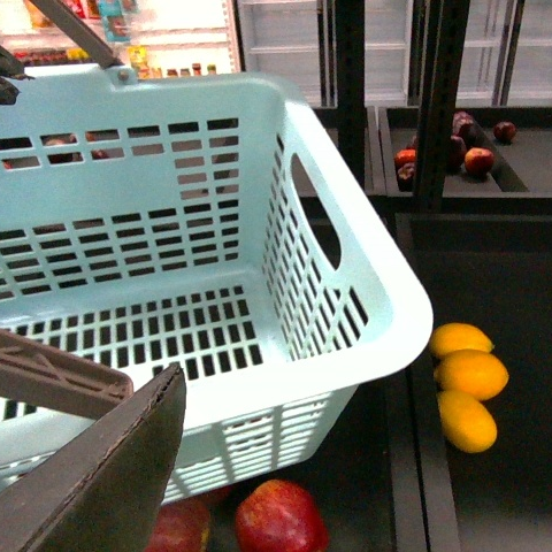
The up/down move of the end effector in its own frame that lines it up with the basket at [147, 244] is 0.109 m down.
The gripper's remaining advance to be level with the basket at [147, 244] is 0.301 m.
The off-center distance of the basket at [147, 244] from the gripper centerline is 0.181 m to the left.
